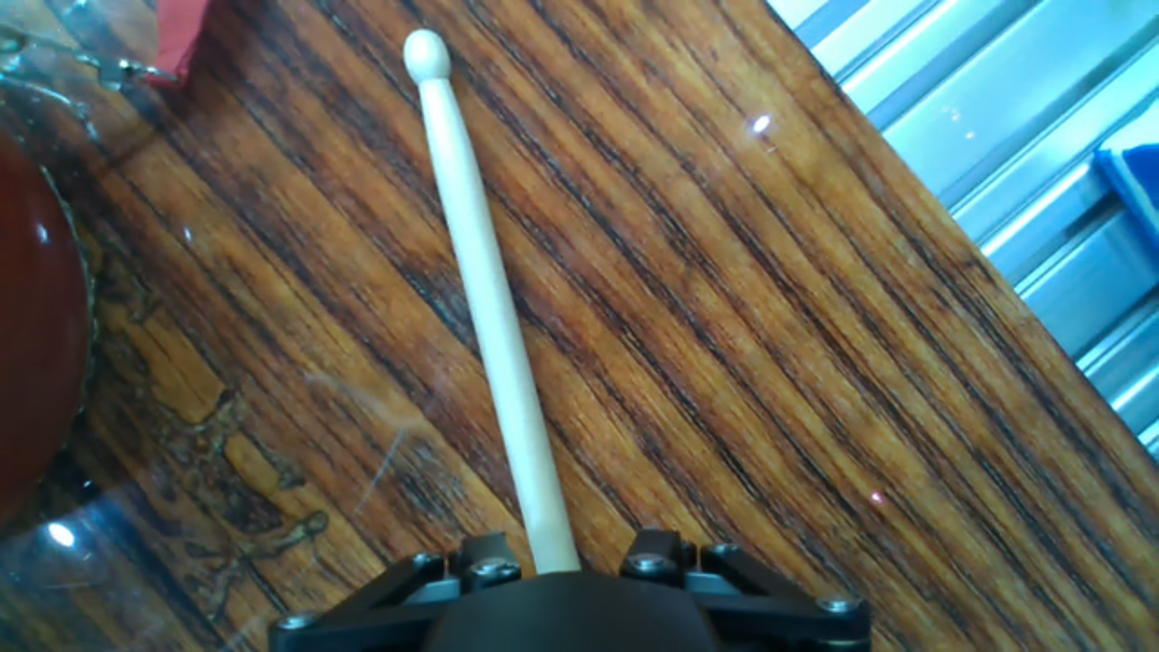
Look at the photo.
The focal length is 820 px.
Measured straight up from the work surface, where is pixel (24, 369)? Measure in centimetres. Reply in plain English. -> Its height is 6.0 cm.
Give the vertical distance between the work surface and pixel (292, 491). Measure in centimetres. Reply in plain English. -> It's 0.0 cm up.
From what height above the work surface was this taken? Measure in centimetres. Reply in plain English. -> It's 28.6 cm up.
